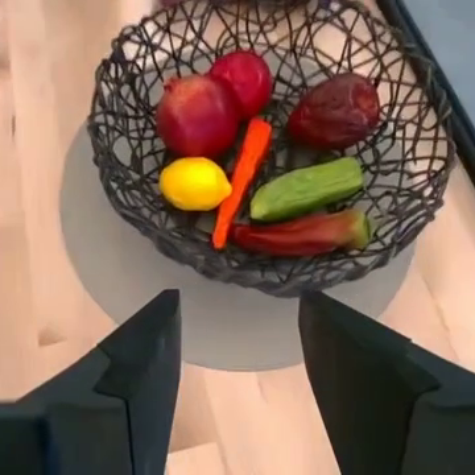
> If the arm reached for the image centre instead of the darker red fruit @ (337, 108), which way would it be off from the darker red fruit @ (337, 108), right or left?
left
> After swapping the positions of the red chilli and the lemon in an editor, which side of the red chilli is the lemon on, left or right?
right
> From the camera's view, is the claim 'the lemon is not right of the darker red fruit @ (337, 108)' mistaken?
no
